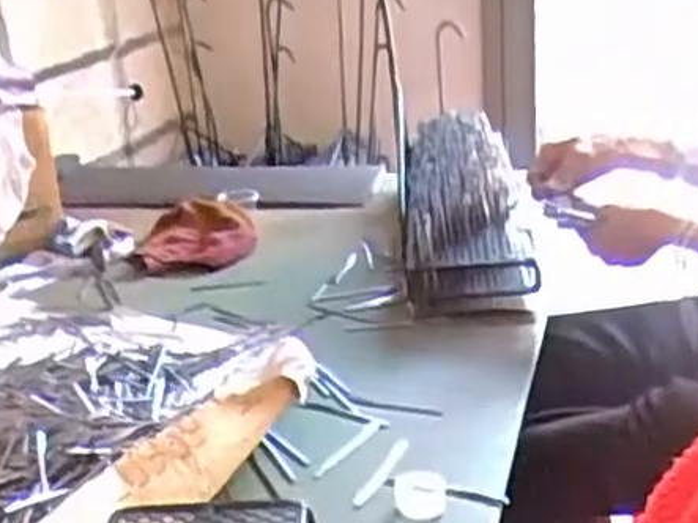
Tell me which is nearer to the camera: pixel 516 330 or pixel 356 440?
pixel 356 440

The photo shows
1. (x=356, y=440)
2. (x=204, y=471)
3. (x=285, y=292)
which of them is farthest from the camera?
(x=285, y=292)

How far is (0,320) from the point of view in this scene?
4.019ft

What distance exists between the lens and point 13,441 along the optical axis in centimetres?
86.1

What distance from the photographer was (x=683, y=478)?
0.301 metres

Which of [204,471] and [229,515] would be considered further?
[204,471]

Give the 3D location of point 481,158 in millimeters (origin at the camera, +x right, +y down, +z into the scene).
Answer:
(190, -150, 1430)

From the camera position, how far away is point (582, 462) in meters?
1.075

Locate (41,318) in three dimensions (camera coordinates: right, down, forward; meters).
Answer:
(-0.412, 0.077, 1.252)

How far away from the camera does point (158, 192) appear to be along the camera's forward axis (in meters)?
1.773

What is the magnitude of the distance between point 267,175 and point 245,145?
3.022 ft

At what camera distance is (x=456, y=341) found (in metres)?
1.131

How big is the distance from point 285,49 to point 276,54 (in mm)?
47

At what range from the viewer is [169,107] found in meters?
2.649

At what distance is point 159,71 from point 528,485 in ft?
6.102

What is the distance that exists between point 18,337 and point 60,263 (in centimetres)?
26.9

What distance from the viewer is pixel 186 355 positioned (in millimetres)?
1089

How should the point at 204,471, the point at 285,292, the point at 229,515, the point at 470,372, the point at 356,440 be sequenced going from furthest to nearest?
the point at 285,292, the point at 470,372, the point at 356,440, the point at 204,471, the point at 229,515

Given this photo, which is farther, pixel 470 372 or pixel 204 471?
pixel 470 372

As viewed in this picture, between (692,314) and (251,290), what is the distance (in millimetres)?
583

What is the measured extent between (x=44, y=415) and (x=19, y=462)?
0.217 ft

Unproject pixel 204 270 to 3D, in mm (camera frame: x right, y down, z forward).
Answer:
(-213, 13, 1391)

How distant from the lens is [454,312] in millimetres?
1166
